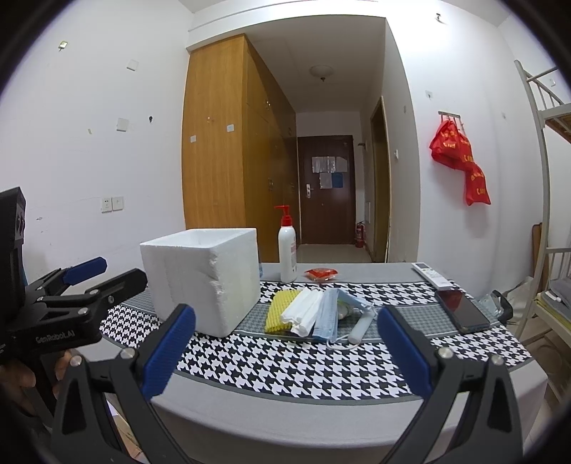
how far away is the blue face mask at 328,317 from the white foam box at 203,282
20.2 cm
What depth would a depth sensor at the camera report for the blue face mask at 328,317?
32.8 cm
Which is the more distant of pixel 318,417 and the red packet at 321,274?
the red packet at 321,274
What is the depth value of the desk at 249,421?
17.9 cm
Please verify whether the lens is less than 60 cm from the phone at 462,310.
yes
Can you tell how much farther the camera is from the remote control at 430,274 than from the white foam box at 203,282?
17.6 cm
